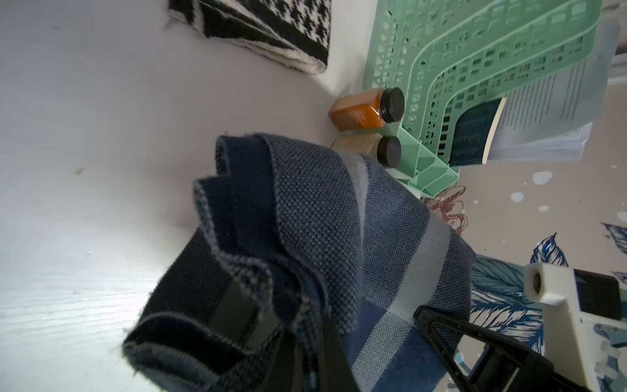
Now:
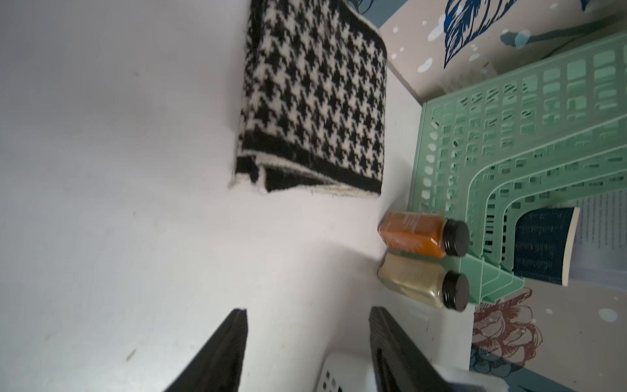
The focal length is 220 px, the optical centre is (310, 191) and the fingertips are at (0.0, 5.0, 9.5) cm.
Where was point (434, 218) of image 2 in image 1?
[376, 89]
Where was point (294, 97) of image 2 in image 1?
out of view
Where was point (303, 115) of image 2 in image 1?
out of view
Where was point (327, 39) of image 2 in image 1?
out of view
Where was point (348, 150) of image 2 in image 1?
[291, 5]
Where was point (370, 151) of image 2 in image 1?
[314, 13]
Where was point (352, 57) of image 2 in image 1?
out of view
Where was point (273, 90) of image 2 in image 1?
out of view
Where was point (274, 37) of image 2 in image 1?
out of view
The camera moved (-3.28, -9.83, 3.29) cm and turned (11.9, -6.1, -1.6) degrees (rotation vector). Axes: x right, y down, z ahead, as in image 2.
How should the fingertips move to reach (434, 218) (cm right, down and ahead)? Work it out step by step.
Same point in image 1: (376, 89)
Lens distortion: small, but non-square pixels can throw off triangulation
Estimated depth ≈ 28.4 cm
Right of the camera ≈ 16.1 cm
Down from the camera ≈ 3.3 cm
From the fingertips = (right, down, depth) − fingertips = (16.1, 3.3, 28.4) − (0.0, 5.0, 9.5) = (16.1, -1.7, 18.9) cm
Between the fingers? no
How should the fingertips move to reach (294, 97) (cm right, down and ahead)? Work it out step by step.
Same point in image 1: out of view, so can't triangulate
Estimated depth ≈ 20.5 cm
Right of the camera ≈ -1.5 cm
Down from the camera ≈ -8.2 cm
From the fingertips = (right, down, depth) − fingertips = (-1.5, -8.2, 20.5) − (0.0, 5.0, 9.5) = (-1.5, -13.2, 11.0) cm
Between the fingers? no
